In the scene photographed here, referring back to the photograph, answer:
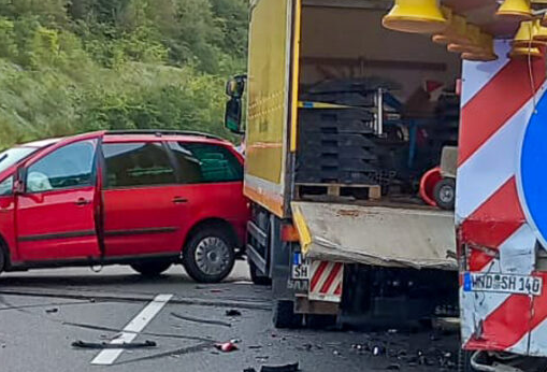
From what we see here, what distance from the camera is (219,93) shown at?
70.3 metres

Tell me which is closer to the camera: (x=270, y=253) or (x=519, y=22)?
(x=519, y=22)

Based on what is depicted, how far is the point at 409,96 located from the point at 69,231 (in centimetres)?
387

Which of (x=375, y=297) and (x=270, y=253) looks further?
(x=270, y=253)

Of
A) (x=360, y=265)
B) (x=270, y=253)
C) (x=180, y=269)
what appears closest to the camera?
(x=360, y=265)

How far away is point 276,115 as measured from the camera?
10.5 metres

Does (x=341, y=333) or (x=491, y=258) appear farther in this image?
(x=341, y=333)

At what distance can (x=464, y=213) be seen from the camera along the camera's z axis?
22.9 ft

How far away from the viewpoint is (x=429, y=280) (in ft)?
30.6

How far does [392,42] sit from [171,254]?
11.1 feet

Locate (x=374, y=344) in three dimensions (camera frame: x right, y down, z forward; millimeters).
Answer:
(798, 1249, 9892)

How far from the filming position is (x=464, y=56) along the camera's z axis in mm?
6893

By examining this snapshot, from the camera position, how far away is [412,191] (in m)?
11.0

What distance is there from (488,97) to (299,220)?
2.63 metres

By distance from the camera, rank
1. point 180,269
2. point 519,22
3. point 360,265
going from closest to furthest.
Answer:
point 519,22, point 360,265, point 180,269

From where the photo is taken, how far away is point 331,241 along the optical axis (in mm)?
8750

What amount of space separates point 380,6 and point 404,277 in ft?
15.1

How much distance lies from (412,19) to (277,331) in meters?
5.04

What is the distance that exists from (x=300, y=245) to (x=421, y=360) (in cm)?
123

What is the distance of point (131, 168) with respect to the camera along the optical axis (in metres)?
13.8

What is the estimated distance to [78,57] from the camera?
7825 centimetres

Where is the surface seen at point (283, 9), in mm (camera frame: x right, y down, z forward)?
(78, -1457, 10249)

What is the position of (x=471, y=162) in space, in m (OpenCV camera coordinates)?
(1.11, -0.13, 6.97)
